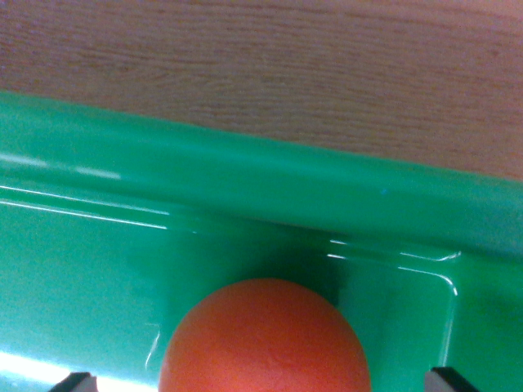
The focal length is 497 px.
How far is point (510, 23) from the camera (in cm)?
20.8
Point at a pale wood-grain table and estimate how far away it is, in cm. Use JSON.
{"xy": [270, 66], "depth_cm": 20.6}
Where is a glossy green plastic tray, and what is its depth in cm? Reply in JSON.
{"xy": [245, 175], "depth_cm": 7.9}
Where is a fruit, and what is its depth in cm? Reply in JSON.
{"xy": [263, 339], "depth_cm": 15.0}
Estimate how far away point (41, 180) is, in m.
0.082
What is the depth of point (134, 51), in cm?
20.3
